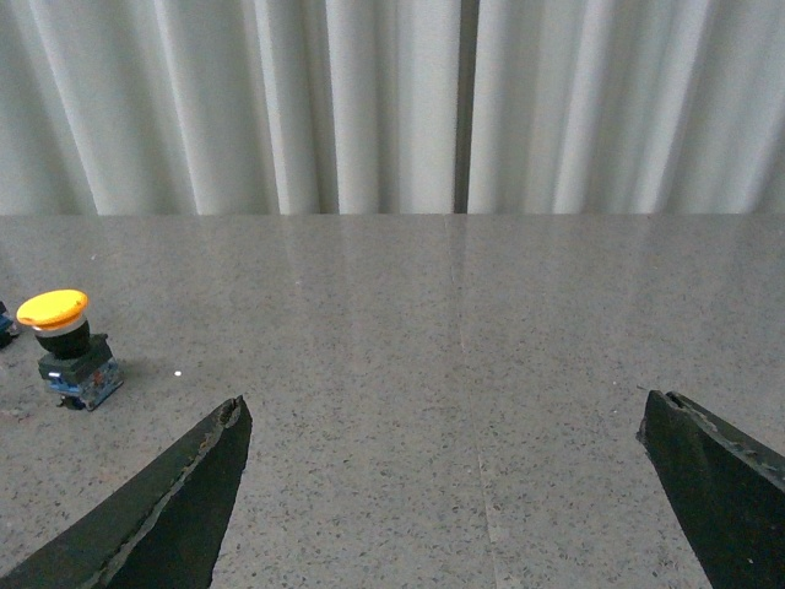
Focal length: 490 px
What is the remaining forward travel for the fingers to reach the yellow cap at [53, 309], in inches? 7 inches or so.
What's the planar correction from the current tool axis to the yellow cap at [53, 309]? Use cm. The gripper should go 22 centimeters left and 9 centimeters down.
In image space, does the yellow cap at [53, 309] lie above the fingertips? Yes.
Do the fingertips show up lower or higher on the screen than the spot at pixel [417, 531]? The fingertips are higher in the picture.
